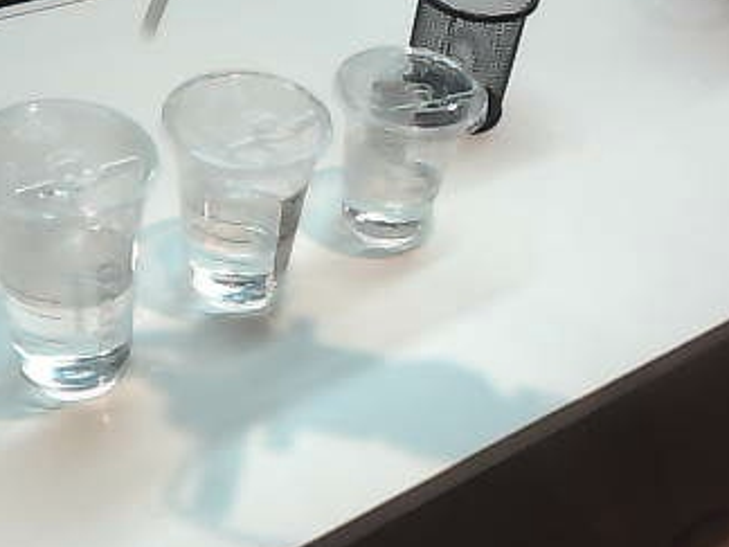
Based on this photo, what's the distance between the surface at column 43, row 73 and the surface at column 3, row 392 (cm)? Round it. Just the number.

33

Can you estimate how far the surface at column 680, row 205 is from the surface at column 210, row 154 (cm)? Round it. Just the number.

39

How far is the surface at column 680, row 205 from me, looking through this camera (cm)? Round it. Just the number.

80

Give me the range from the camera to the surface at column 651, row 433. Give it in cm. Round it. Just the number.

166

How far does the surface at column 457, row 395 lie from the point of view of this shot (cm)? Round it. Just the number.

62

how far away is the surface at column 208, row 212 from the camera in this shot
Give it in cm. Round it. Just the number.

59

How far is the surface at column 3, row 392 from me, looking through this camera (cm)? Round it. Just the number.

56

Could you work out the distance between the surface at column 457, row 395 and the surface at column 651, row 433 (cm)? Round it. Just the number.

113

